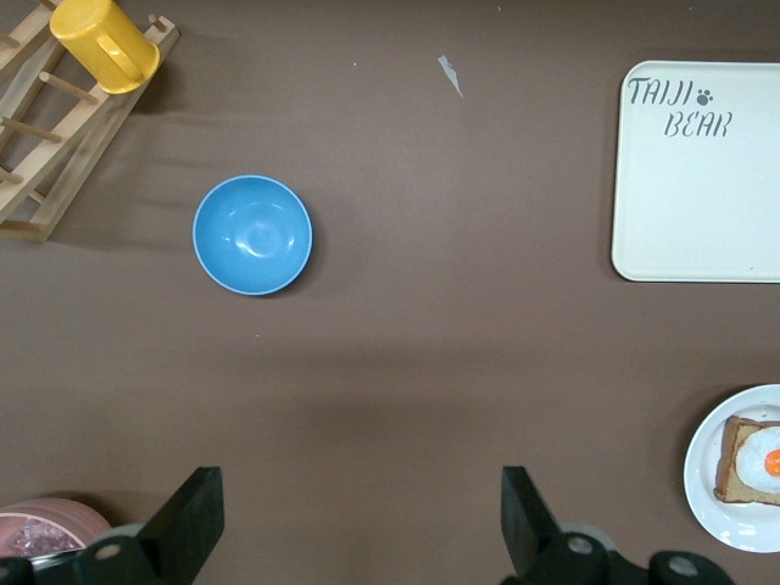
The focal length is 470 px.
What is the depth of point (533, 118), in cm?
57.2
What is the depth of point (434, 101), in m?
0.568
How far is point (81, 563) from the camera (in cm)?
10.0
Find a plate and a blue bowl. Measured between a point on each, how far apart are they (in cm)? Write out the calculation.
Plate: pixel (697, 177), depth: about 58.1 cm
Blue bowl: pixel (252, 224), depth: about 56.6 cm
Offset across the image: about 55.0 cm
Depth offset = 58.1 - 56.6 = 1.5 cm
Total distance = sqrt(offset across the image^2 + depth offset^2) = sqrt(55.0^2 + 1.5^2) = 55.0 cm
